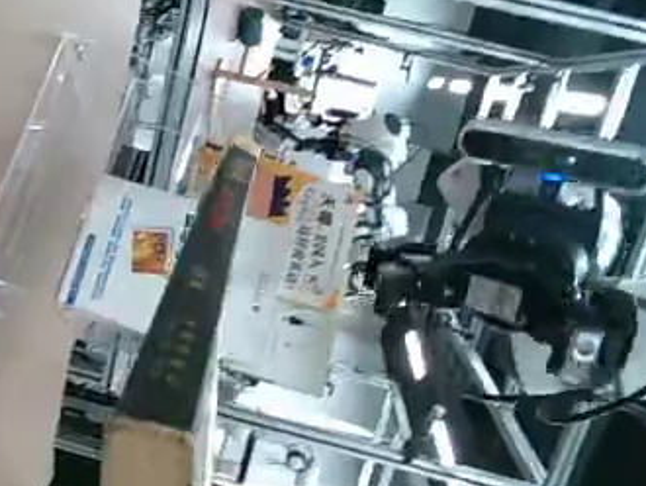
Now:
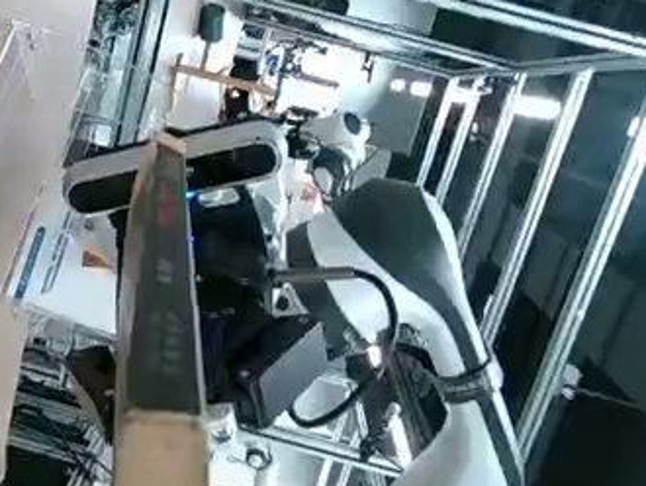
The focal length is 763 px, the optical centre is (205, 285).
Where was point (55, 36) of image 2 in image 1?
[101, 47]
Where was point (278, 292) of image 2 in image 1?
moved
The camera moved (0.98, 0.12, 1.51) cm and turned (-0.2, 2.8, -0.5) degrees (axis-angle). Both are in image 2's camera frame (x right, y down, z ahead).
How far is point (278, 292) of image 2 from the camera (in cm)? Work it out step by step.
In image 1: it moved, so can't triangulate
Depth ≈ 39.3 cm
